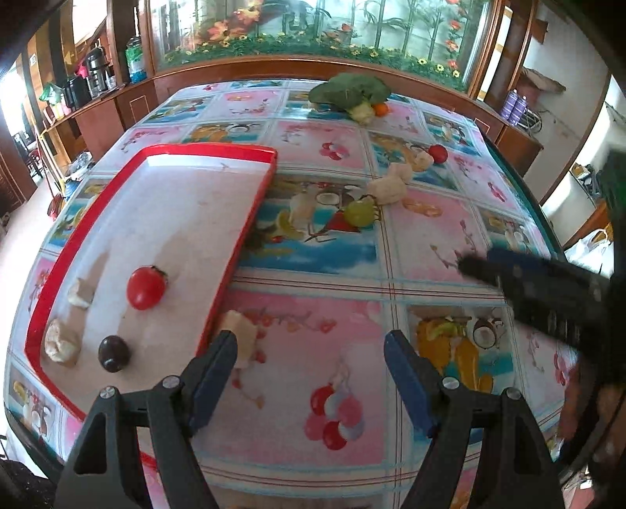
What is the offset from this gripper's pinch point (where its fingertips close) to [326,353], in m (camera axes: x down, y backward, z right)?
(0.023, -0.029, 0.011)

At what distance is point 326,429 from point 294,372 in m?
0.04

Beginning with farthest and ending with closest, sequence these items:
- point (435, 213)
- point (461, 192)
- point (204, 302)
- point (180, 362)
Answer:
point (461, 192), point (435, 213), point (204, 302), point (180, 362)

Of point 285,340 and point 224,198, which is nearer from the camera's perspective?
point 285,340

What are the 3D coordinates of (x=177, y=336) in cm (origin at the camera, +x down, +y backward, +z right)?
(4.8, -15.2, -9.6)

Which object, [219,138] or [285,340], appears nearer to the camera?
[285,340]

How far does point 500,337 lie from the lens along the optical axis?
0.17 m

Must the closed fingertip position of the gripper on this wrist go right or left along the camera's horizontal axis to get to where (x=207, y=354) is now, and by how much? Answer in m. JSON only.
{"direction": "left", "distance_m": 0.041}

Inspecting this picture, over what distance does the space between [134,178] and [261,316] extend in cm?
24.9

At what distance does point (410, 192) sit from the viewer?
25.8 cm

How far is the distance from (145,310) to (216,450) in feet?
0.39

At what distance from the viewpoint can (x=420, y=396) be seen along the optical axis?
6.9 centimetres

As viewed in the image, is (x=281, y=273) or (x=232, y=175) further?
(x=232, y=175)

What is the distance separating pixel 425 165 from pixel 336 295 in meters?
0.24

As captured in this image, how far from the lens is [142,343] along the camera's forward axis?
0.14 m

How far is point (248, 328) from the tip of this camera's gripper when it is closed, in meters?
0.04

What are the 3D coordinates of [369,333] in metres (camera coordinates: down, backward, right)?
(0.047, -0.169, 0.044)

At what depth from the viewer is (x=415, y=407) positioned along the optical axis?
7.1cm

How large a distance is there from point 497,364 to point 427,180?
238 mm

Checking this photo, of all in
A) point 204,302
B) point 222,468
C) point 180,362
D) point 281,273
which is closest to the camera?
point 222,468

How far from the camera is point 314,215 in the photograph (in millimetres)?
224

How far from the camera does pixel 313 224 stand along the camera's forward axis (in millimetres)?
218

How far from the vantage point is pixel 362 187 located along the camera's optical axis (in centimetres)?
25.2

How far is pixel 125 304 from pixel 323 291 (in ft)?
0.55

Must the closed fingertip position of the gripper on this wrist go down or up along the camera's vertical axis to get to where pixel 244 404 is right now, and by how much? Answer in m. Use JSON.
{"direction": "down", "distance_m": 0.054}

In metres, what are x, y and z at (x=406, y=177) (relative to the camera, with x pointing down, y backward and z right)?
(-0.107, -0.250, 0.112)

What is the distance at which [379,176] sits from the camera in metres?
0.27
